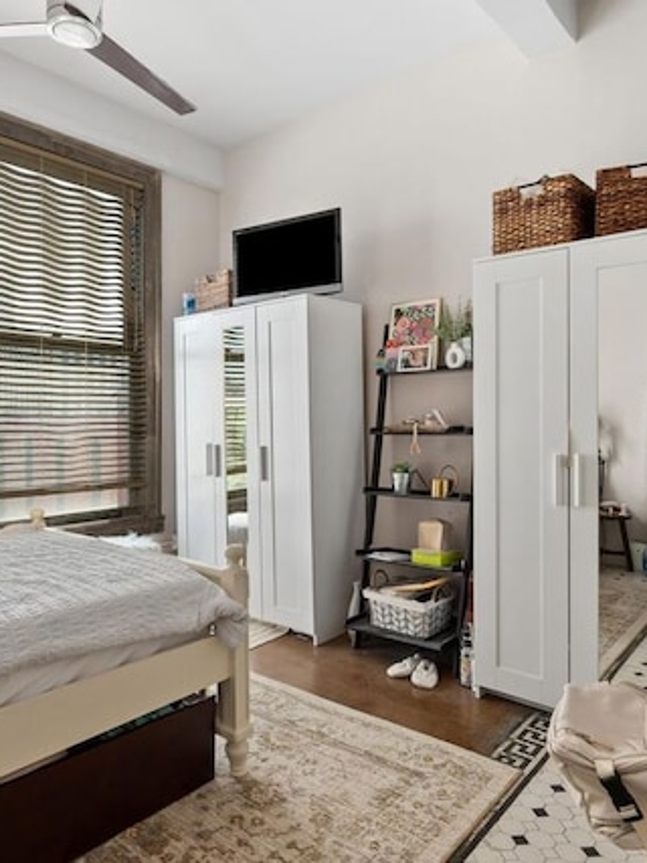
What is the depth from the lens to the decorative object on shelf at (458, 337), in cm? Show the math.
Edges: (455, 300), (455, 369)
True span across the view ≈ 36.2 cm
Span in the image = 369 − 300 = 69 px
Focal length ≈ 620 px
Distance from the camera = focal length × true span ÷ span in the image = 620 × 36.2 ÷ 69 = 325.3 cm
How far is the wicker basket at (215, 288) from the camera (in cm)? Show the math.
Edges: (216, 272), (216, 309)
True span across the view ≈ 23.8 cm
Span in the image = 309 − 272 = 37 px
Distance from the camera = focal length × true span ÷ span in the image = 620 × 23.8 ÷ 37 = 398.8 cm
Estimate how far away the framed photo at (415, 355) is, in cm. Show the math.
Edges: (397, 355), (438, 355)
True span across the view ≈ 22.3 cm
Span in the image = 438 − 397 = 41 px
Distance from the camera = focal length × true span ÷ span in the image = 620 × 22.3 ÷ 41 = 337.2 cm
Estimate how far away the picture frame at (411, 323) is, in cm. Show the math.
Edges: (389, 322), (439, 322)
True span across the view ≈ 28.2 cm
Span in the image = 439 − 389 = 50 px
Distance from the camera = focal length × true span ÷ span in the image = 620 × 28.2 ÷ 50 = 349.7 cm
